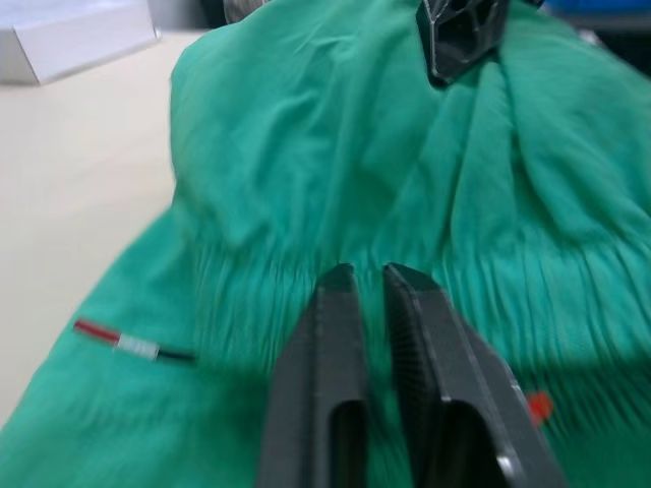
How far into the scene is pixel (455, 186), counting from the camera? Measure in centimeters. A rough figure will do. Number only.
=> 11
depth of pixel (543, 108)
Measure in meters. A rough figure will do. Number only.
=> 0.11
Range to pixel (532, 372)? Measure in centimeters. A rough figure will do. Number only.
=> 9
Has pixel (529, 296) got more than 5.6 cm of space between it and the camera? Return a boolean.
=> True
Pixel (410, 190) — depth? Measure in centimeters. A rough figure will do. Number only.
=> 11
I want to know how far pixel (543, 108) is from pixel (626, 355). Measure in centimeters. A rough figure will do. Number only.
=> 7
